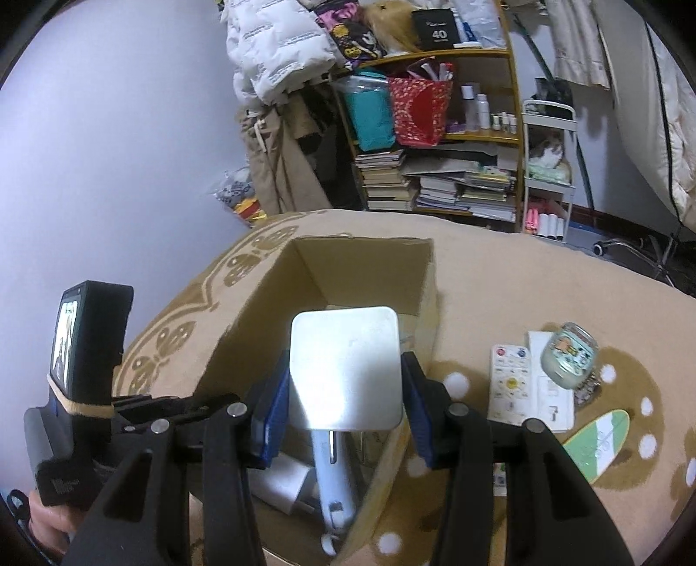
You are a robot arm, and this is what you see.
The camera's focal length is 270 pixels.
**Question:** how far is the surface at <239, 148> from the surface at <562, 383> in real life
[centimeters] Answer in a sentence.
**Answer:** The vector from the surface at <562, 383> to the surface at <239, 148> has a length of 148.5 centimeters.

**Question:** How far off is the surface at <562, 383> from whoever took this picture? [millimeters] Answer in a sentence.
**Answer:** The surface at <562, 383> sits 176 millimeters from the camera.

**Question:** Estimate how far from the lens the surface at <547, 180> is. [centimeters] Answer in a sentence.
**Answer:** The depth of the surface at <547, 180> is 65.9 centimeters.

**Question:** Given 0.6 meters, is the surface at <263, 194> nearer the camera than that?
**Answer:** No.

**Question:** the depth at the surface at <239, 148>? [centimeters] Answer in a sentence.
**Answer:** Along the camera's viewing axis, the surface at <239, 148> is 117.1 centimeters out.

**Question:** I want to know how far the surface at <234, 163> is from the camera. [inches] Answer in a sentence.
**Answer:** From where the picture was taken, the surface at <234, 163> is about 46.4 inches away.

